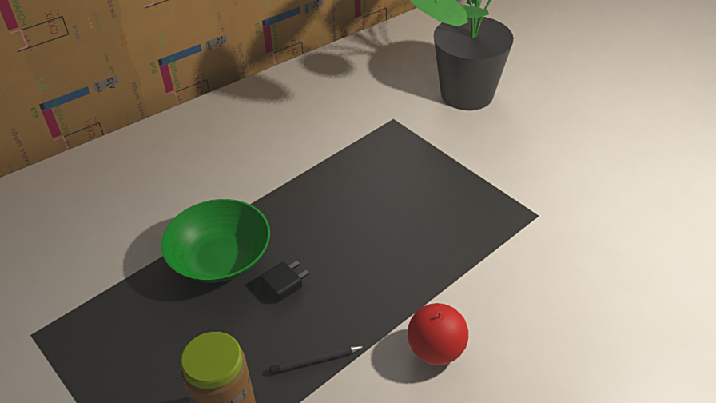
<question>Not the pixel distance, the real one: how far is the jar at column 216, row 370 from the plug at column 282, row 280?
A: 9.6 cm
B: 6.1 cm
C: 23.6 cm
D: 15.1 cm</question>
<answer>C</answer>
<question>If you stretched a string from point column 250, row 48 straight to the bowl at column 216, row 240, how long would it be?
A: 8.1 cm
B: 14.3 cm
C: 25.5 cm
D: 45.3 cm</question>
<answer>D</answer>
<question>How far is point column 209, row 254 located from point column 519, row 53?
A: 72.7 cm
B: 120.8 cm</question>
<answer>A</answer>
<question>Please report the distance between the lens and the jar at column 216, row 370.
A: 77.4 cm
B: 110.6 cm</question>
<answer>A</answer>
